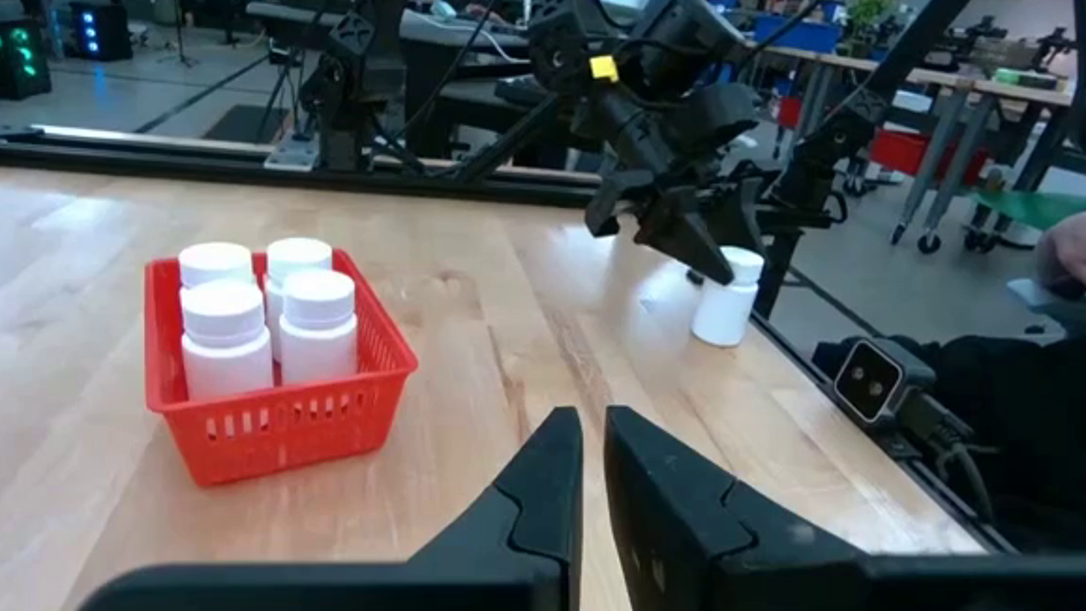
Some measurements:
**Test: the round cap at x=321, y=291 width greater than 6 centimeters?**
no

